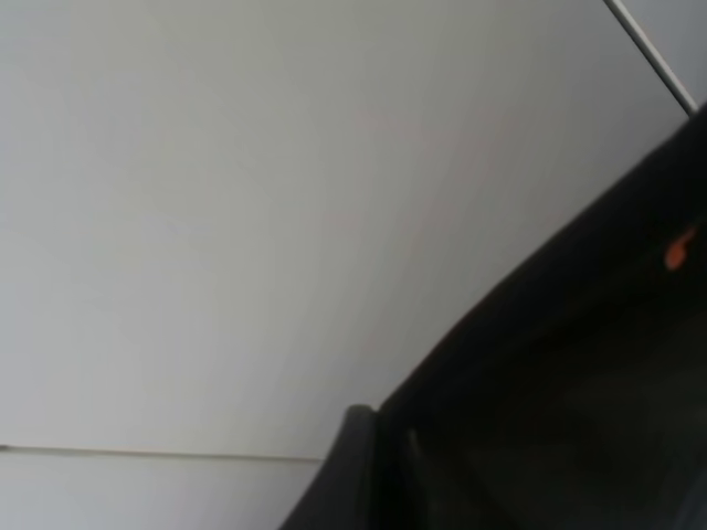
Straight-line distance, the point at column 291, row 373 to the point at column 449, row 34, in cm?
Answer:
About 25.8 centimeters
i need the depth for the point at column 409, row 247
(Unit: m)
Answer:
About 0.474 meters
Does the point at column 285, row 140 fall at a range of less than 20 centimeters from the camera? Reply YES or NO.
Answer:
NO
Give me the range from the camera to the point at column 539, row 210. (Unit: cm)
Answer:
About 47.3 centimeters
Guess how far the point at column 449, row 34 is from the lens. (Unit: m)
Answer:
About 0.433 meters
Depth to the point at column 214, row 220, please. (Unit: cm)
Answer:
About 44.8 centimeters
